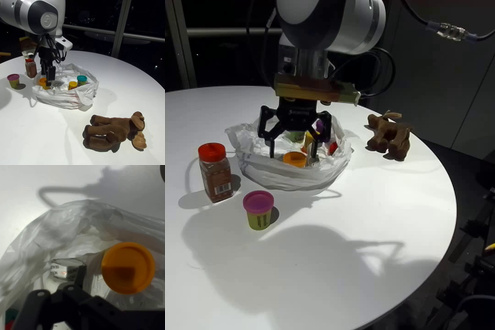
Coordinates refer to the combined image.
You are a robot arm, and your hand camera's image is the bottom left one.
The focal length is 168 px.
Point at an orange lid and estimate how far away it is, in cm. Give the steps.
Location: (128, 268)
Endpoints: (100, 268), (155, 268)
Span in the image = 155 - 100 = 55 px
Physical span ≈ 5.1 cm
Depth = focal length × physical span / span in the image = 168 × 5.1 / 55 = 15.6 cm
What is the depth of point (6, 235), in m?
0.20
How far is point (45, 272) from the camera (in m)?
0.19
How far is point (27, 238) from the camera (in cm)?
13.7
